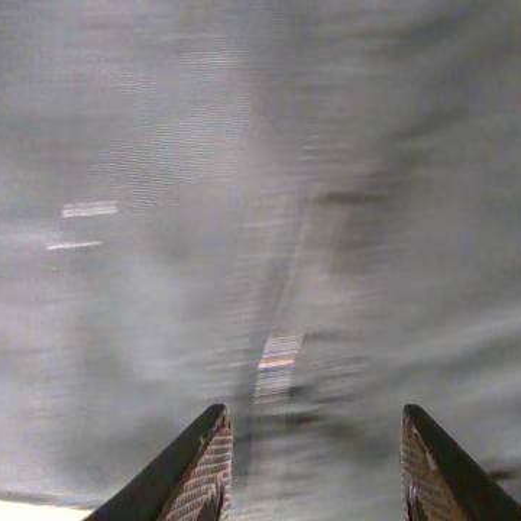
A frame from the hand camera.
Pointing the fingers straight at the cloth at (463, 217) calls for a shift of 5 centimeters right and 2 centimeters up.
Along the gripper's pointing direction, the cloth at (463, 217) lies ahead of the fingertips by 7 centimeters.
The range from the camera to the white tag at (277, 361) is 17 centimeters.
In the photo, the white tag at (277, 361) is found to the left of the gripper.
